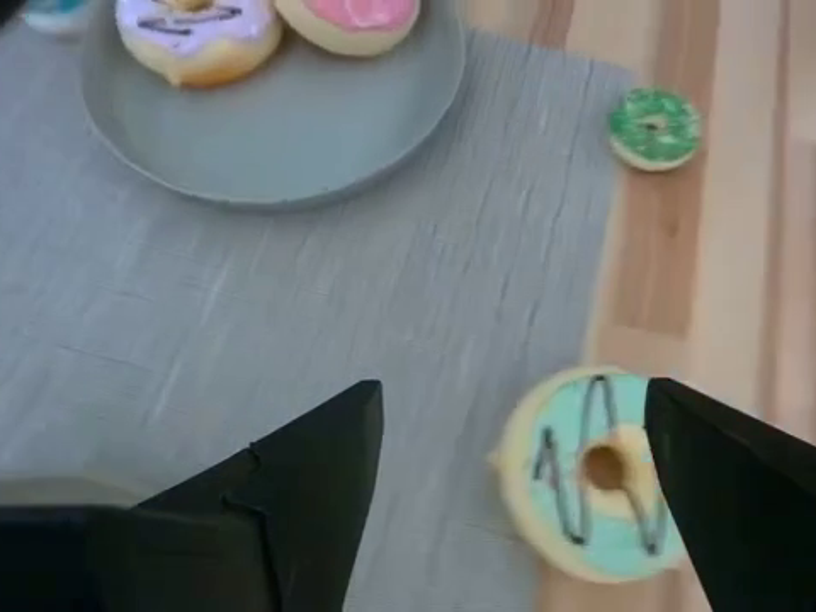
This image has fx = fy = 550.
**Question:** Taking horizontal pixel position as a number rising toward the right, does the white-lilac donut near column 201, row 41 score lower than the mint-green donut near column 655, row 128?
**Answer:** Yes.

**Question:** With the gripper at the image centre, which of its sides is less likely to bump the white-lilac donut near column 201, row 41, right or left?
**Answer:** Right.

